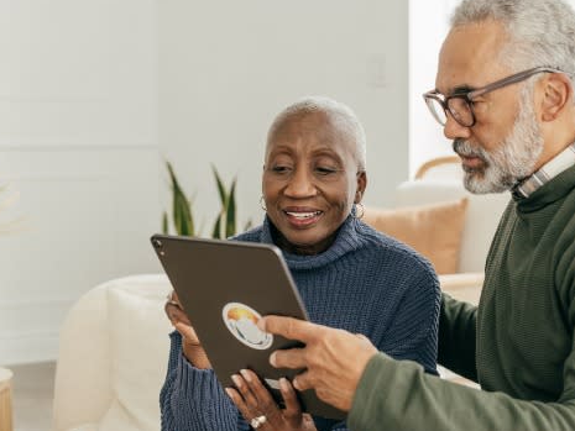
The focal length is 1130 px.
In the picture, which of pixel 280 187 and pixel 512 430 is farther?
pixel 280 187

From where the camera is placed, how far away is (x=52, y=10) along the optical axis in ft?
18.1

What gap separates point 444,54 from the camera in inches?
60.8

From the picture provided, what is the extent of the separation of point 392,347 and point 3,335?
3.96 meters

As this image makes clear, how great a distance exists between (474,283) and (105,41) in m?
3.32

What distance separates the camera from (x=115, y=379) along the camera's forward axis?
2.45m

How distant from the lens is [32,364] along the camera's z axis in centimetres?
547

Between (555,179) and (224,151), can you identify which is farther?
(224,151)

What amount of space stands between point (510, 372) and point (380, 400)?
0.32 m

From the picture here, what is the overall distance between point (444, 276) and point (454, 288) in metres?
0.15

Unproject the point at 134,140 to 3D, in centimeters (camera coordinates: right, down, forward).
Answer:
(-78, -38, 576)

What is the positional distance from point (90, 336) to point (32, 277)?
10.2 feet

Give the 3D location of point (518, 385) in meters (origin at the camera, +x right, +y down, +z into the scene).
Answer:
(0.31, 0.23, 1.54)

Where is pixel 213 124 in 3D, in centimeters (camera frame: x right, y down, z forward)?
(-36, -44, 544)

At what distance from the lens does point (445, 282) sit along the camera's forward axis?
9.22 ft

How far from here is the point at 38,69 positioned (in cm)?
547

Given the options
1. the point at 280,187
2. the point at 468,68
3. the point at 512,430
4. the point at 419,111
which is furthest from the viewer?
the point at 419,111

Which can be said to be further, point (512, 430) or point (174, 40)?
point (174, 40)

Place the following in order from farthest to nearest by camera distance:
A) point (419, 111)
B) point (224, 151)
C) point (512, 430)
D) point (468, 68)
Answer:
point (224, 151), point (419, 111), point (468, 68), point (512, 430)

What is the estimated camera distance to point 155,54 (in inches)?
229

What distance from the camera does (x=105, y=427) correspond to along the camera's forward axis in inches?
95.4

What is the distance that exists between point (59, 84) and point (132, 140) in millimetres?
466

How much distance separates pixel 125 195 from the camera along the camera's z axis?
5754mm
